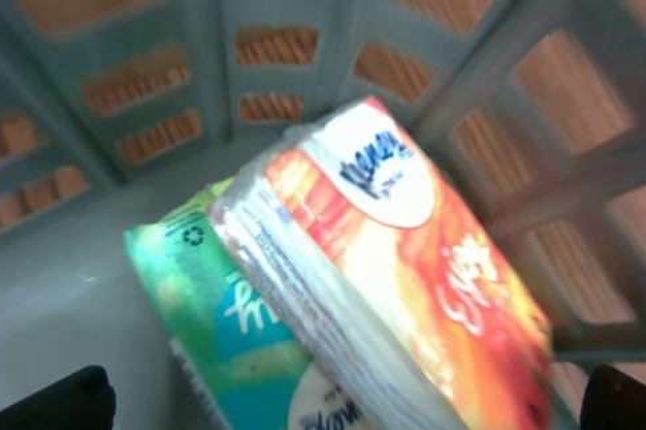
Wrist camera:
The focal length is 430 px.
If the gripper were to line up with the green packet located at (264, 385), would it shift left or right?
Looks like left.

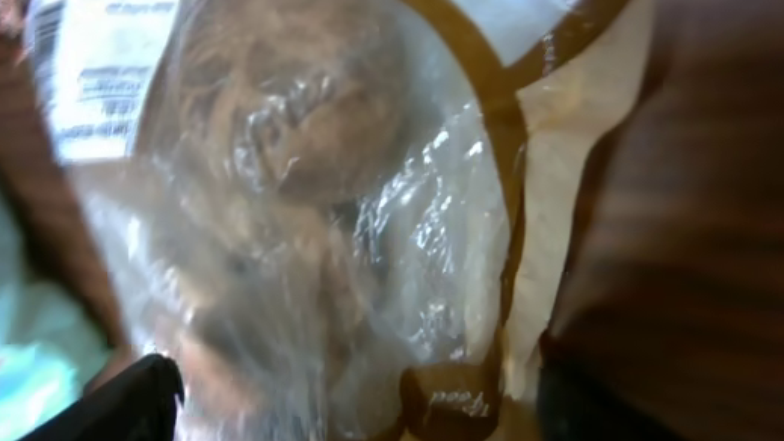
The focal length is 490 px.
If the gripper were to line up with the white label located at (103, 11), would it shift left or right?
Looks like left.

